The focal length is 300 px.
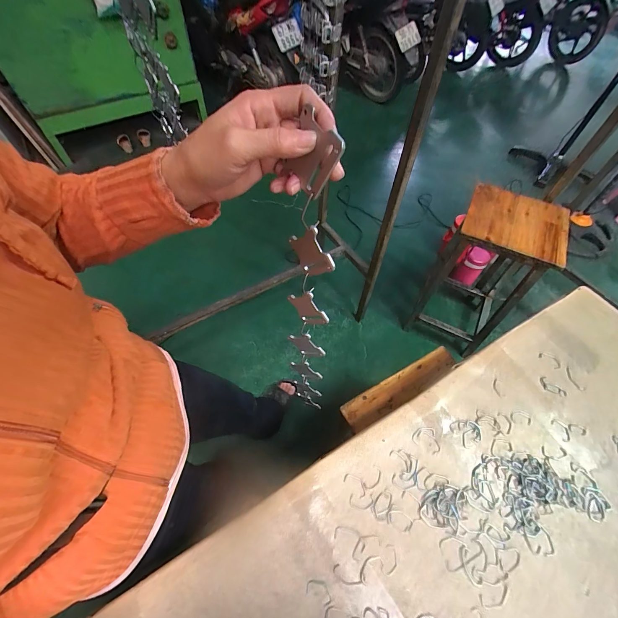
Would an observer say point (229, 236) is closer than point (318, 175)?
No

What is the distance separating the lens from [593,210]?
6.981ft

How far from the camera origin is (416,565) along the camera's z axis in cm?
37.3

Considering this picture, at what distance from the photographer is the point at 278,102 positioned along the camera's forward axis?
208mm

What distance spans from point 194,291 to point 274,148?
5.265ft

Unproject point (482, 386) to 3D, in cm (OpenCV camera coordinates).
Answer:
(28.5, 12.8, 50.0)

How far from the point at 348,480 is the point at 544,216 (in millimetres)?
1167

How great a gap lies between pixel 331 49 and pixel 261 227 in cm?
118.2

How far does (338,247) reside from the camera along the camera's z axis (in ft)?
4.47

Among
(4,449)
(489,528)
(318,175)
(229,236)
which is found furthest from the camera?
(229,236)

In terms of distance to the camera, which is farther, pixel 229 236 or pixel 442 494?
pixel 229 236

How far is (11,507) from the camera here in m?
0.17

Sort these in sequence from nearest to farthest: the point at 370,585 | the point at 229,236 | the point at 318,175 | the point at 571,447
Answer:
the point at 318,175
the point at 370,585
the point at 571,447
the point at 229,236

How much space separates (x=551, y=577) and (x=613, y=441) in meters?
0.23

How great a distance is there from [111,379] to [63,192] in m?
0.18

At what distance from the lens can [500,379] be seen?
0.51 meters

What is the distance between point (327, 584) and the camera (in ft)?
1.18

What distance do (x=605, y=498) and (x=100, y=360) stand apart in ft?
2.12

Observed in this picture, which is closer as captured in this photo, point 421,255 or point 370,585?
point 370,585

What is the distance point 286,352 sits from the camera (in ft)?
4.66

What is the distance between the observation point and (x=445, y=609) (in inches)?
13.80

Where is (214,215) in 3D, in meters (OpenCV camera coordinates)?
(-0.091, -0.090, 0.292)

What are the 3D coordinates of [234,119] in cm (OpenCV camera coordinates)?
(-5.0, -12.8, 20.6)
